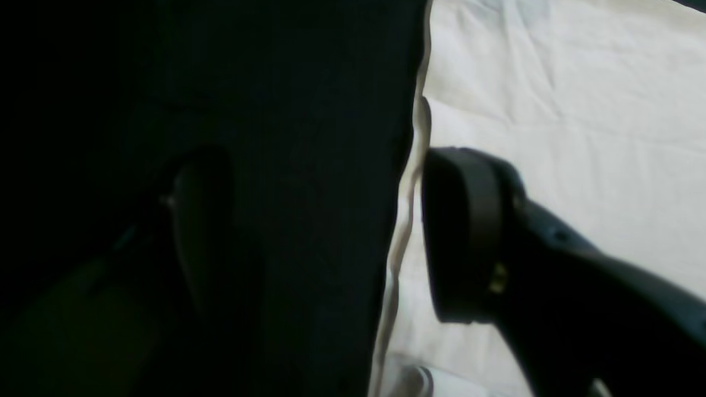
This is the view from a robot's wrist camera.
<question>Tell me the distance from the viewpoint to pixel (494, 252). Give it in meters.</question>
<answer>0.084 meters</answer>
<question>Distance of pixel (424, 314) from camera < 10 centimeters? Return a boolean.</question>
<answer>False</answer>
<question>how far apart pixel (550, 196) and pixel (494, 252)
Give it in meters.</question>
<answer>0.176 meters</answer>
